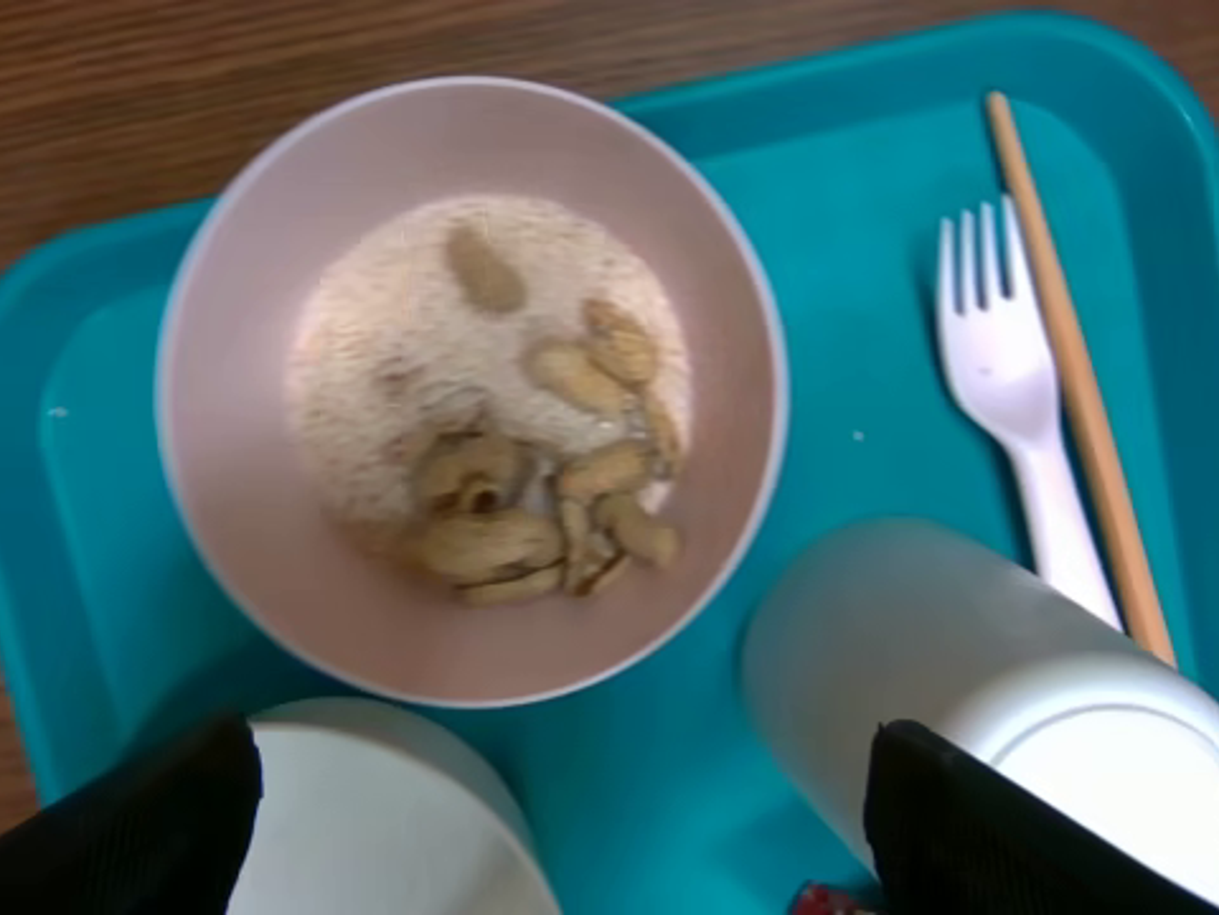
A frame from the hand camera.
Q: A puck slides from the white cup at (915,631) horizontally toward the right border of the image. Will it go over the image's central vertical line?
A: no
Q: Sorting detections by x descending, would the white cup come before or after an object sitting exactly at the image centre?
A: before
